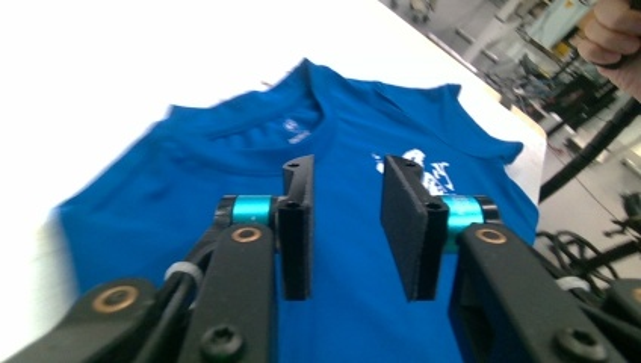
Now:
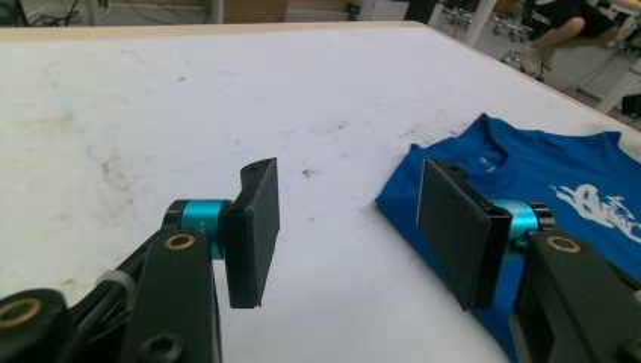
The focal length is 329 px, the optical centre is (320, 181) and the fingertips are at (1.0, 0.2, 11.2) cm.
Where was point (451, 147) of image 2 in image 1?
[249, 106]
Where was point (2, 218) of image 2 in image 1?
out of view
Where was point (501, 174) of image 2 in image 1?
[309, 143]
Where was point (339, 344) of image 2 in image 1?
out of view
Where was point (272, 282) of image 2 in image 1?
out of view
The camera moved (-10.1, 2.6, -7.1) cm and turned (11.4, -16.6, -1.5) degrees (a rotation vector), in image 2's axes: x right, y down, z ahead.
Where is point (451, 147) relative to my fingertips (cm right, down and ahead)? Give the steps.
Match in image 1: (249, 106)
Lens distortion: small
Without the rotation = (249, 106) rotated by (-11.4, 16.6, 1.5) degrees = (347, 173)
Disparity in x = 347 − 451 = -104 px
Pixels from centre = 347 − 320 = 27 px
Depth = (focal length × move right − pixels from centre × move ahead) / disparity = (329 × (-10.1) − 27 × (-7.1)) / (-104) = (-3322.9 − (-191.7)) / (-104) = -3131.2 / (-104) = 30.1 cm
Right of the camera = (x − centre x) × depth / focal length = (451 − 320) × 30.1 / 329 = 12.0 cm
Down from the camera = (y − centre y) × depth / focal length = (147 − 181) × 30.1 / 329 = -3.1 cm
From the fingertips = (right, down, depth) − fingertips = (12.0, -3.1, 30.1) − (1.0, 0.2, 11.2) = (11.0, -3.3, 18.9) cm
Between the fingers? no
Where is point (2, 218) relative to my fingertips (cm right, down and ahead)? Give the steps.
Match in image 1: out of view, so can't triangulate
Depth by eye ≈ 16.2 cm
Right of the camera = (x − centre x) × depth / focal length = (2 − 320) × 16.2 / 329 = -15.7 cm
Down from the camera = (y − centre y) × depth / focal length = (218 − 181) × 16.2 / 329 = 1.8 cm
From the fingertips = (right, down, depth) − fingertips = (-15.7, 1.8, 16.2) − (1.0, 0.2, 11.2) = (-16.7, 1.6, 5.0) cm
Between the fingers? no
